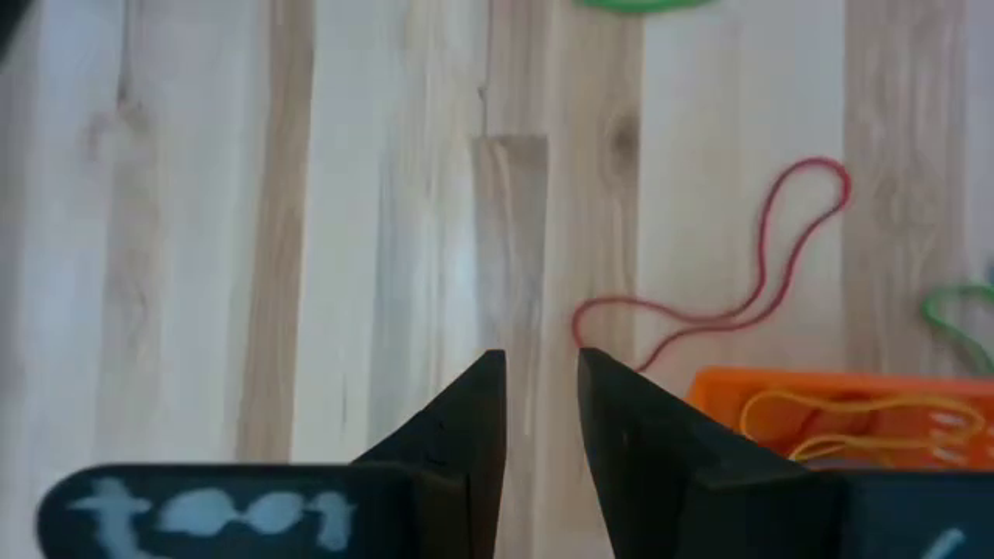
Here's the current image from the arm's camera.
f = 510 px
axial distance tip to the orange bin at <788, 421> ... 3.4 inches
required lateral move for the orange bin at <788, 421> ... Right
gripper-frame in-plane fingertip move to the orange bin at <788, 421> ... Right: 4.5 inches, then down: 2.9 inches
